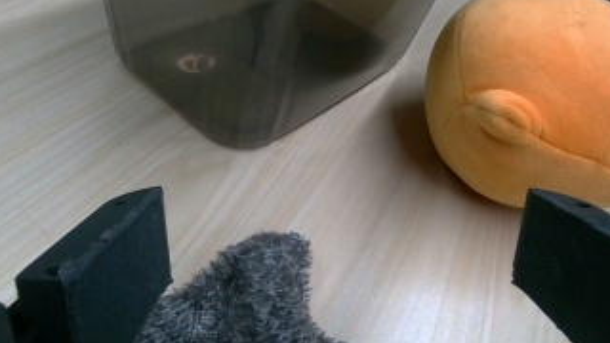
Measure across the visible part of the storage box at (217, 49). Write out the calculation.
True size ~ 19.8 cm
Edge pixels: (115, 49), (405, 49)
Apparent size = 405 - 115 = 290 px
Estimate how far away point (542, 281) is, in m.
0.087
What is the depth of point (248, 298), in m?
0.143
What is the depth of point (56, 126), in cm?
21.9
